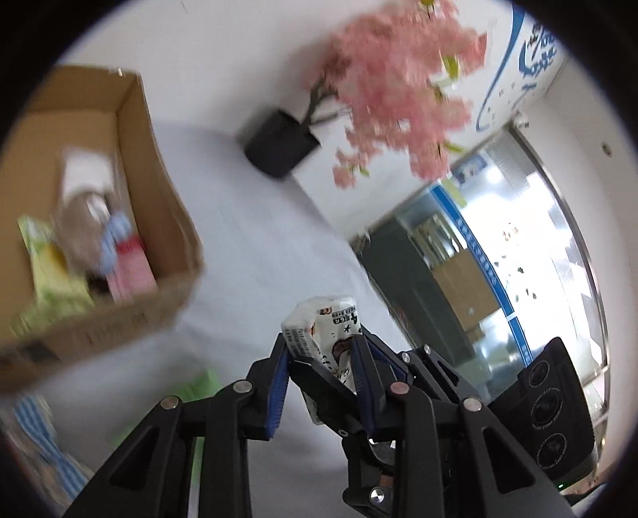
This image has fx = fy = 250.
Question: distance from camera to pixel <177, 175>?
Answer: 0.256m

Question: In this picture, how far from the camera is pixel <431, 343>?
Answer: 2.194m

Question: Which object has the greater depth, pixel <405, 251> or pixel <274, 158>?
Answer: pixel <405, 251>

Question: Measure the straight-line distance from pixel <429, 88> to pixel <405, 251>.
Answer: 2.032m

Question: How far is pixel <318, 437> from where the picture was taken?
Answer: 0.203m

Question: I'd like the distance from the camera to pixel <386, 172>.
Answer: 1.138m

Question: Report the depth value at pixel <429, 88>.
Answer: 0.220m

